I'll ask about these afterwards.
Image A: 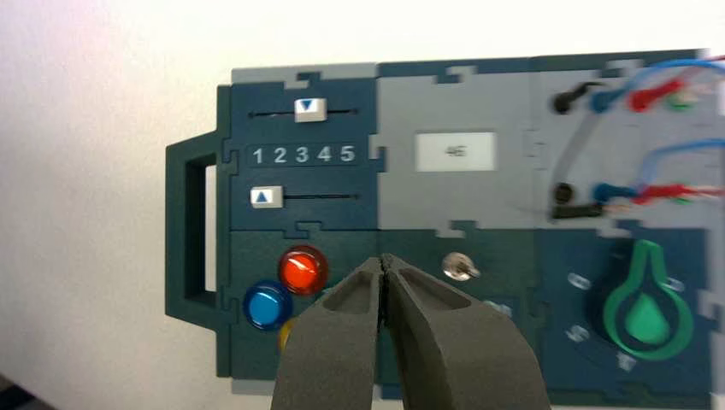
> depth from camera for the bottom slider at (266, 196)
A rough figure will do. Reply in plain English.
About 23 cm from the camera.
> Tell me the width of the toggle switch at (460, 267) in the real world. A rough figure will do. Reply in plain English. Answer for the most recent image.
Roughly 2 cm.
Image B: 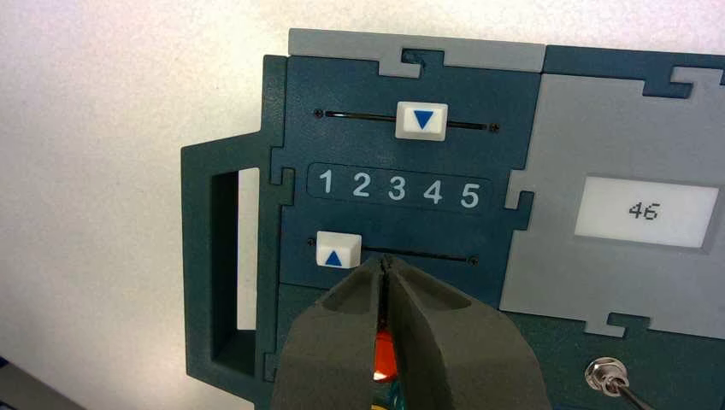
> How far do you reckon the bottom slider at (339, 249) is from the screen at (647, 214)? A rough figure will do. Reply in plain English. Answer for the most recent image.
About 12 cm apart.
